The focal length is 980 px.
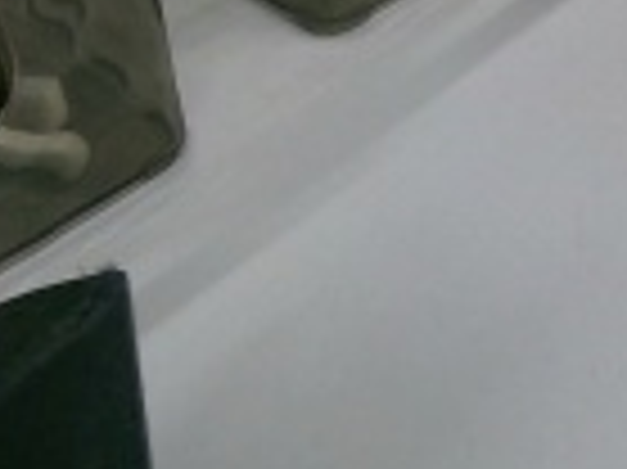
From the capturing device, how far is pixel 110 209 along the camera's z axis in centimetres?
21.0

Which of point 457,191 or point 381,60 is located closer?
point 457,191

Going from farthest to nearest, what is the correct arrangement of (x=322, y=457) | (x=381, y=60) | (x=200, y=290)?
(x=381, y=60) > (x=200, y=290) > (x=322, y=457)

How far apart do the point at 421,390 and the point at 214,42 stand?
0.11m

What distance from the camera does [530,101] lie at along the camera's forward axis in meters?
0.23

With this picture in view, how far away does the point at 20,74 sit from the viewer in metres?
0.18

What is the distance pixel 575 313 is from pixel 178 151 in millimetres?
91

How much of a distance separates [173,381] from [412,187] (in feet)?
0.21

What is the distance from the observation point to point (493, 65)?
23.5 cm

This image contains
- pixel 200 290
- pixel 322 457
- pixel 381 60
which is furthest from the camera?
pixel 381 60

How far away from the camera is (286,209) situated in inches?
8.16

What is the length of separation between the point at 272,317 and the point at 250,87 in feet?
0.22

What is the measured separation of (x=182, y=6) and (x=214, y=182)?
6.3cm

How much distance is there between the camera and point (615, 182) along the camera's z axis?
0.674ft

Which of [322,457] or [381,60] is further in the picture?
[381,60]

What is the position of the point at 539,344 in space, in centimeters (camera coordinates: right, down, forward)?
(4.2, 2.1, 17.8)

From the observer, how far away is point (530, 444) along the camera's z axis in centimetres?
16.5

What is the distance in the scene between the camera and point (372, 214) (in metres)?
0.20

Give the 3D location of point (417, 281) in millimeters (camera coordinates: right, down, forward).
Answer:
(21, 9, 191)

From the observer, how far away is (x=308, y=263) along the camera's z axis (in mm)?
197

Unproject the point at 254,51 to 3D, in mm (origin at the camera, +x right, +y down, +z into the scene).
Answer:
(-13, -43, 242)

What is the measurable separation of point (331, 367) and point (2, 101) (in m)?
0.07
